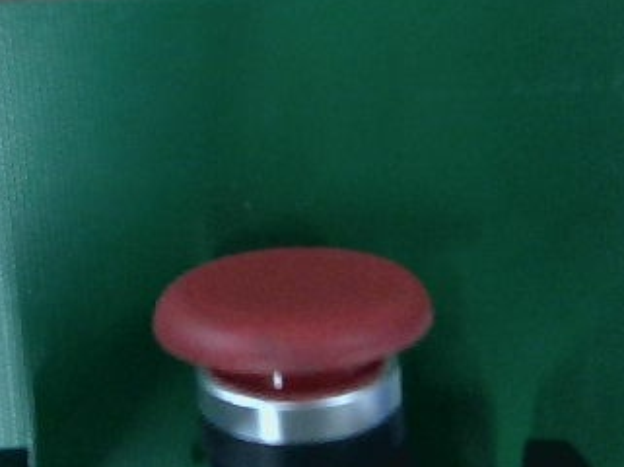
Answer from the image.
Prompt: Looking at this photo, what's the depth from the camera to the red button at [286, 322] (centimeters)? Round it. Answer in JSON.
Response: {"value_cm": 13}

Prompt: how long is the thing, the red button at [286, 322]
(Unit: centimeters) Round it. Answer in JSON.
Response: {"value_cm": 4}

